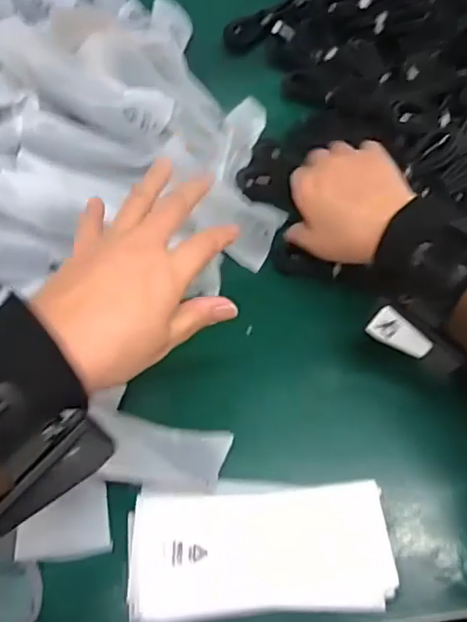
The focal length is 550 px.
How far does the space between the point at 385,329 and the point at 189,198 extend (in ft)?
0.53

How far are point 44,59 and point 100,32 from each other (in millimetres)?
59

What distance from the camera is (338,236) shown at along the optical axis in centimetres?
38.5

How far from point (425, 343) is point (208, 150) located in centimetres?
26.8

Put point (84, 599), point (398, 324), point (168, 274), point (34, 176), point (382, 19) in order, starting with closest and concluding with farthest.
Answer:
point (168, 274) → point (398, 324) → point (34, 176) → point (84, 599) → point (382, 19)

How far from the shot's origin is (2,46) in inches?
17.28

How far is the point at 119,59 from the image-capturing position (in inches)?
18.74

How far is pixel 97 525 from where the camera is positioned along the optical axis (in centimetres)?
40.2

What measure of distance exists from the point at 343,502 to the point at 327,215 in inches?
8.31

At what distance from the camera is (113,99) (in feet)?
1.52

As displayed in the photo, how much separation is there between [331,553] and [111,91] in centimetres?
40.7

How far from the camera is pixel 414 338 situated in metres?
0.37

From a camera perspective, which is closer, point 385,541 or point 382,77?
point 385,541

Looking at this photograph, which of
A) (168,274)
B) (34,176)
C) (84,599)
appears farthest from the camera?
(84,599)

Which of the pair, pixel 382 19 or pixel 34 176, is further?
pixel 382 19

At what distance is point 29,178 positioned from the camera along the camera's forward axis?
0.43m

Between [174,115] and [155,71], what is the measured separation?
49 millimetres

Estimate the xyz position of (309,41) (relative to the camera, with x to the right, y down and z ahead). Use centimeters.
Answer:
(8.1, -28.8, 57.8)

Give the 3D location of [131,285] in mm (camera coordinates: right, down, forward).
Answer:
(-53, -13, 283)

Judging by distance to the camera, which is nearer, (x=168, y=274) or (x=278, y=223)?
(x=168, y=274)

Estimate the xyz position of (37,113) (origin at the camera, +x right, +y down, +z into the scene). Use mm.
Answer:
(-159, -160, 440)

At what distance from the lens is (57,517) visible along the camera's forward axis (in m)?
0.39

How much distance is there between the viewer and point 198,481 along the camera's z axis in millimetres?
403
